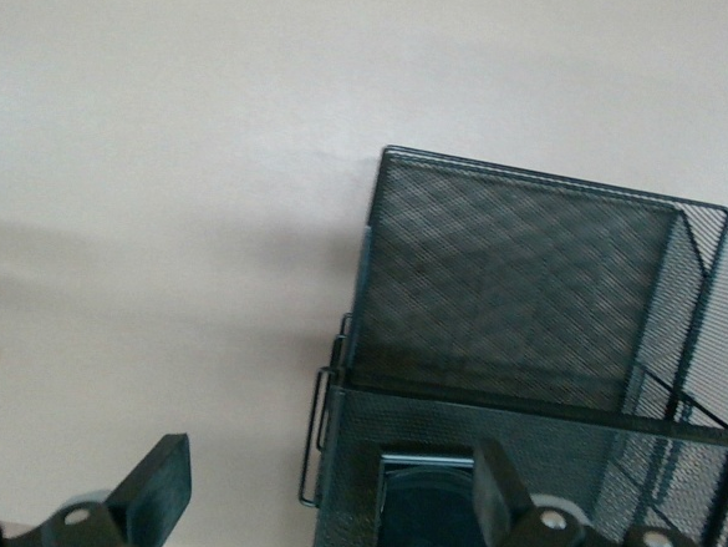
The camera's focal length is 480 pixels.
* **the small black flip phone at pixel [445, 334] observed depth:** not in this picture
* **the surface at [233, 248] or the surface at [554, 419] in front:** the surface at [554, 419]
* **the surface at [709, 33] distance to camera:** 14.5 in
